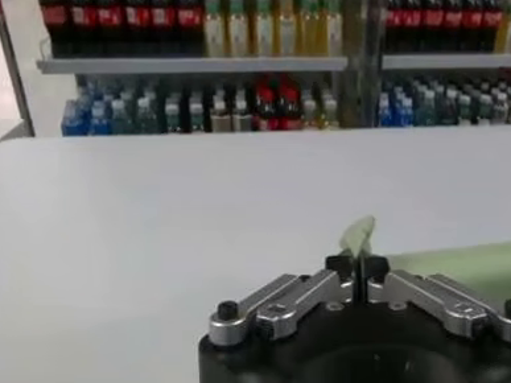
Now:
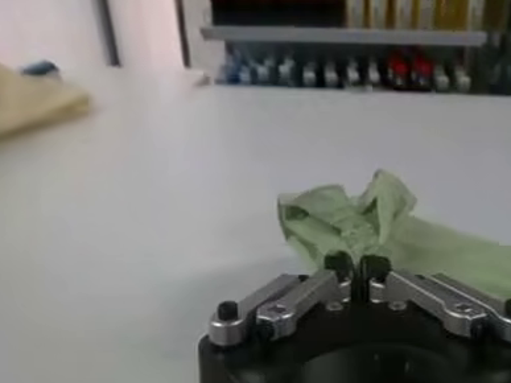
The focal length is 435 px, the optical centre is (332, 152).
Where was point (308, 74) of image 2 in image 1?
[171, 107]
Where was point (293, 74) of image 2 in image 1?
[154, 107]
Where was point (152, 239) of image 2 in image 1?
out of view
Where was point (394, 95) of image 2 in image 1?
[236, 135]
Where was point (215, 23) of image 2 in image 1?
[56, 55]
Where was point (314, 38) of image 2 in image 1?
[173, 69]
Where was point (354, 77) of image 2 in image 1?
[221, 107]
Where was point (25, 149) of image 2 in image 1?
out of view
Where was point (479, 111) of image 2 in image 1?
[322, 146]
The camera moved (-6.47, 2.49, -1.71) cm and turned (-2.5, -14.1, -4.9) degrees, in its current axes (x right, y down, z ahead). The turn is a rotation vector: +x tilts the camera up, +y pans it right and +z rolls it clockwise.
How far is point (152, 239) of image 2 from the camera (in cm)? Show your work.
Same point in image 1: out of view, so can't triangulate
Depth ≈ 32.9 cm
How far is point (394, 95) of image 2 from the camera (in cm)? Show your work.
Same point in image 1: (236, 135)
Lens distortion: small
Corrected for the turn = (236, 135) rotated by (2.5, 14.1, 4.9) degrees = (347, 113)
Parallax in x = 347 - 394 = -47 px
Pixels from centre = 347 - 332 = 15 px
Depth = (focal length × move right - pixels from centre × move ahead) / parallax = (435 × (-6.47) - 15 × (-1.71)) / (-47) = (-2814.45 - (-25.65)) / (-47) = -2788.8 / (-47) = 59.3 cm
